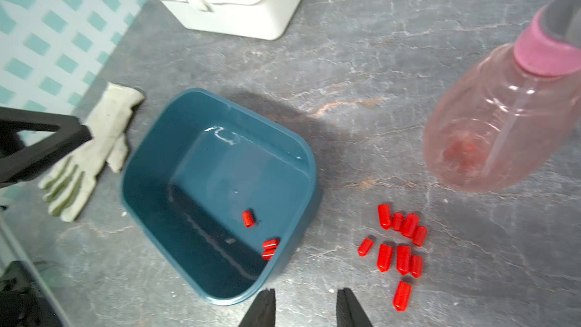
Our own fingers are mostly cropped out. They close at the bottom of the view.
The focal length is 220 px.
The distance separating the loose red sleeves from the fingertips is 14 centimeters.
